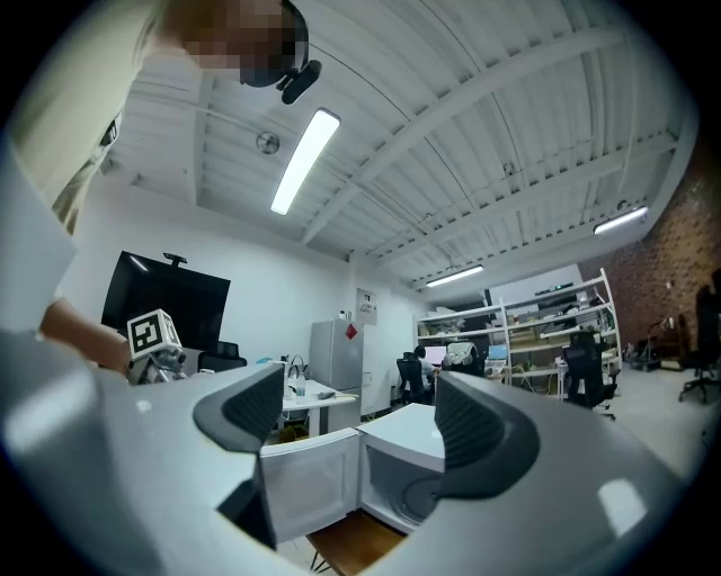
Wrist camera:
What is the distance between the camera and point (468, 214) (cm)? 202.9 cm.
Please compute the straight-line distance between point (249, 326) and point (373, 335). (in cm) 179.9 cm.
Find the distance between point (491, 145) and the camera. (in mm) 1173 mm.
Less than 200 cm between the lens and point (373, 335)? No.
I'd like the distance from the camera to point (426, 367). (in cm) 226.9 cm.
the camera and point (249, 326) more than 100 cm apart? Yes.
